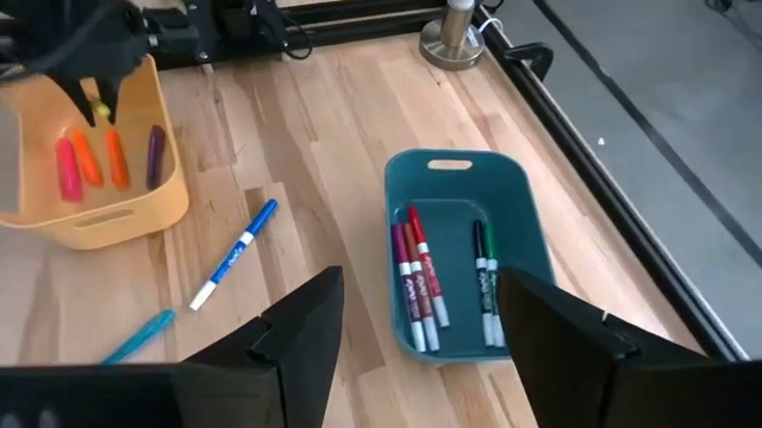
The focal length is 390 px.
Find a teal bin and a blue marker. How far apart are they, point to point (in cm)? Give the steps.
Teal bin: pixel (464, 190), depth ≈ 44.1 cm
Blue marker: pixel (257, 224), depth ≈ 40.8 cm
Difference in the image plane ≈ 22.9 cm
Depth difference = 44.1 − 40.8 = 3.3 cm
Total distance = √(difference in the image plane² + depth difference²) = √(22.9² + 3.3²) = 23.1 cm
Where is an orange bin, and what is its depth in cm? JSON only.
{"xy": [114, 215], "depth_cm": 34.0}
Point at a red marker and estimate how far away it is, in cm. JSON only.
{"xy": [426, 262], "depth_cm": 40.4}
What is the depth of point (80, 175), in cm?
42.3
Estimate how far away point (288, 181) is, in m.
0.451
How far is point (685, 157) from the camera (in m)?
1.771
